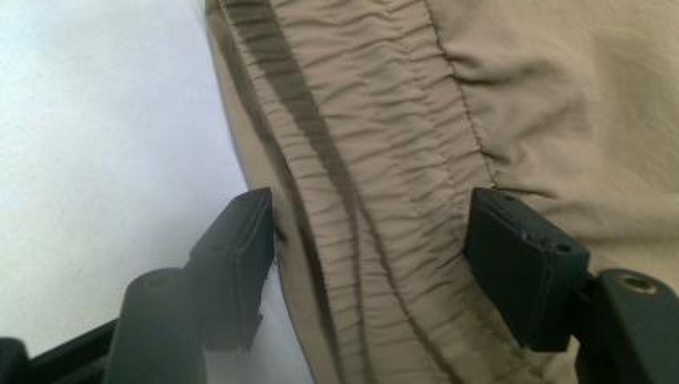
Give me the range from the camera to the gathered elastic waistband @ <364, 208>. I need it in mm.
84 mm
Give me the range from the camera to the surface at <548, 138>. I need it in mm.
99 mm
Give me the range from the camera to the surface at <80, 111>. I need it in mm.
114 mm
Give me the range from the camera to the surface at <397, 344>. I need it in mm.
77 mm
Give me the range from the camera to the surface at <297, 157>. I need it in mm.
91 mm
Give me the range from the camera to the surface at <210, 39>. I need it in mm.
132 mm
